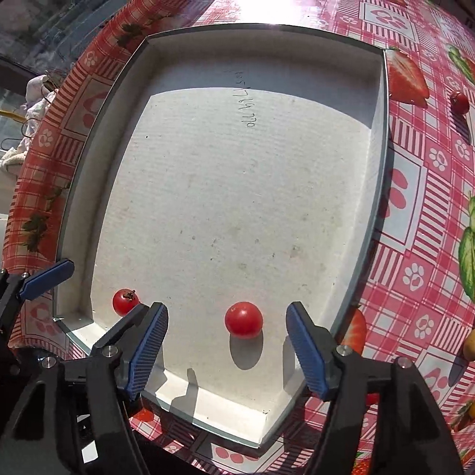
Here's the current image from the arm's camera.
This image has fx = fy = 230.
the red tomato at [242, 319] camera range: 12.4 centimetres.
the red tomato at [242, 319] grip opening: 2.2 centimetres.
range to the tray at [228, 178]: 14.3 centimetres.
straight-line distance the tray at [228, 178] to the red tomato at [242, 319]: 8.9 centimetres.
